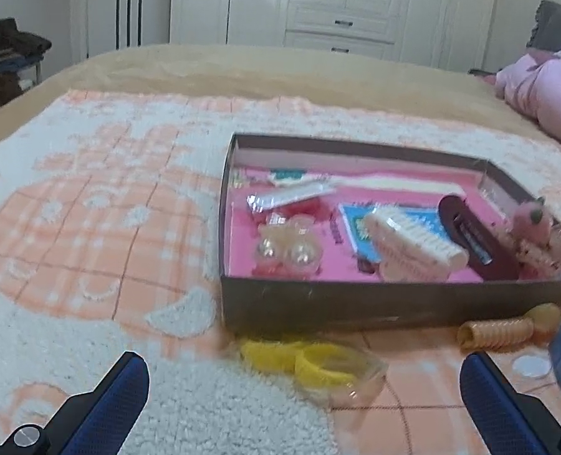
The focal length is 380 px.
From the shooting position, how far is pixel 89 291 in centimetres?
22.4

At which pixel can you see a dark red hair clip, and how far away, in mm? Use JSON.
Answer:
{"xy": [477, 235], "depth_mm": 286}

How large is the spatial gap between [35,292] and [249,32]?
2604 millimetres

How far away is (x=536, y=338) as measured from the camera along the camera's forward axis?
8.39 inches

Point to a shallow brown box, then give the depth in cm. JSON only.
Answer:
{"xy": [401, 301], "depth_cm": 20.7}

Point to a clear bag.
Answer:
[320,363]

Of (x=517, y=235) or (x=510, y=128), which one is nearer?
(x=517, y=235)

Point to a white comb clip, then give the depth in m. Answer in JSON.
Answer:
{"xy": [411, 242], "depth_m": 0.241}

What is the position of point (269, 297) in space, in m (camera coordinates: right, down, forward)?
(-0.006, 0.036, 0.198)

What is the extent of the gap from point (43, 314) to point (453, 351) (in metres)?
0.253

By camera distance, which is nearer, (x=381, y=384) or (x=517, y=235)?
(x=381, y=384)

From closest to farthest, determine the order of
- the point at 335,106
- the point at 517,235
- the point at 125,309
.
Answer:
the point at 125,309
the point at 517,235
the point at 335,106

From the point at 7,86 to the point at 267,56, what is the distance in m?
1.110

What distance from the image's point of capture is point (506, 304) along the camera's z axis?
219 mm

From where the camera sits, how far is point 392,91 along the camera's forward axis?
92.1cm

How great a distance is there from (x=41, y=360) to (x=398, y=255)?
231 millimetres

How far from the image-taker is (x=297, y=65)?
1.091 meters

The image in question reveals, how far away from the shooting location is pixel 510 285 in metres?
0.209

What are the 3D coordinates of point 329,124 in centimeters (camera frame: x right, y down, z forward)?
(7.0, -15.0, 54.1)

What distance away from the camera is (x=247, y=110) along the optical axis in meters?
0.575

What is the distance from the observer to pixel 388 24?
243.4cm
